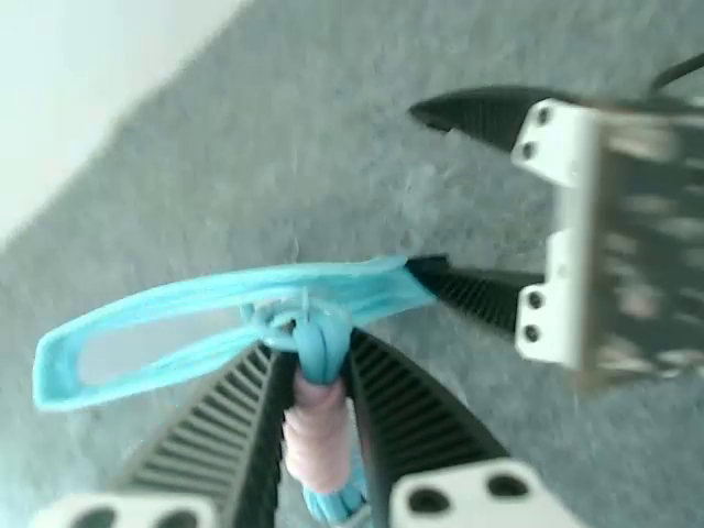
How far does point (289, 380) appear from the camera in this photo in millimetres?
117

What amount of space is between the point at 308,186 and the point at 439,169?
0.10 m

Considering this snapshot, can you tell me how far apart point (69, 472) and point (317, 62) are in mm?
359

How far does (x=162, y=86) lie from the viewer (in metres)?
0.42

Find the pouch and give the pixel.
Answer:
(221, 314)

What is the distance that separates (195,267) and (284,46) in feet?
0.63

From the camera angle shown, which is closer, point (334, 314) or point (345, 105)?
point (334, 314)

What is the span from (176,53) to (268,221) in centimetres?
17.4

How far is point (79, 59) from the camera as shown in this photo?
0.38 meters

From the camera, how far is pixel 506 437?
296mm

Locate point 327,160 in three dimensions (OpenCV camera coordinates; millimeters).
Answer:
(-18, -81, 369)

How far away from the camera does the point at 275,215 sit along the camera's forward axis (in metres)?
0.37

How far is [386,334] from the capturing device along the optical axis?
32.8 cm

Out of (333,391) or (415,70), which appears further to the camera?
(415,70)

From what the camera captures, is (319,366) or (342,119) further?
(342,119)

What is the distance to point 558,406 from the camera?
292 mm

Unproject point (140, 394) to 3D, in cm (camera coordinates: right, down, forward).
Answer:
(-15.4, 9.1, 36.4)

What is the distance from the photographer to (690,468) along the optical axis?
10.56 inches
